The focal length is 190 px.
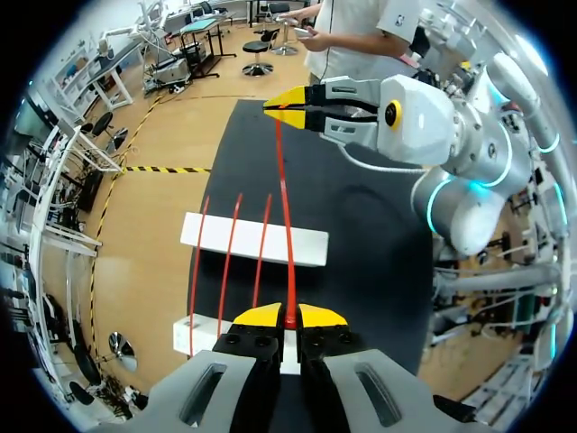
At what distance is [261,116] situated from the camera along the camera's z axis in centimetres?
54.2

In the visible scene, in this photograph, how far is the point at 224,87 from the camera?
158.7 centimetres

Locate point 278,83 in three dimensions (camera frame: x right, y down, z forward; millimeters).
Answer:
(-159, -1512, 1665)

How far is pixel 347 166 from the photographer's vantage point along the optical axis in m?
0.521

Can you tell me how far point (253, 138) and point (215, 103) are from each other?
4.988ft

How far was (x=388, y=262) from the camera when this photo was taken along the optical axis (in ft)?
1.508

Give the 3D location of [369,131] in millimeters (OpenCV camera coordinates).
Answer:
(82, -99, 177)

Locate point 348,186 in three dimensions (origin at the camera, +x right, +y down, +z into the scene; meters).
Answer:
(0.153, -0.101, 0.505)

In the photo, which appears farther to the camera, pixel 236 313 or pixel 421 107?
pixel 236 313

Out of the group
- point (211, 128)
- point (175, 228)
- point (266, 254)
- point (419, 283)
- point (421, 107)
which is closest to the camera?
point (421, 107)

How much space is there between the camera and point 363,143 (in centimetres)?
18.5

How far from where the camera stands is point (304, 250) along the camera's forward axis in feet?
1.111

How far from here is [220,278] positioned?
16.36 inches

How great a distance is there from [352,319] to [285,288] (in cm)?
18.7

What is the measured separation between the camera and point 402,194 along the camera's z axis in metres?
0.518

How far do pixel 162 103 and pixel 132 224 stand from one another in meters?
1.442

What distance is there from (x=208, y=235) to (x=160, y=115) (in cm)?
204.2

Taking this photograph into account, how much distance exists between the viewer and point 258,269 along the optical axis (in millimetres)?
325

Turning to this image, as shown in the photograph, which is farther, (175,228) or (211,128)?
(211,128)

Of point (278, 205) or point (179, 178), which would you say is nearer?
point (278, 205)

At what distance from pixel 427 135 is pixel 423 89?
0.134ft

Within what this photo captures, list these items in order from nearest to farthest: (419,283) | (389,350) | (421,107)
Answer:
(421,107)
(389,350)
(419,283)

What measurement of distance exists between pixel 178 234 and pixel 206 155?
656 mm
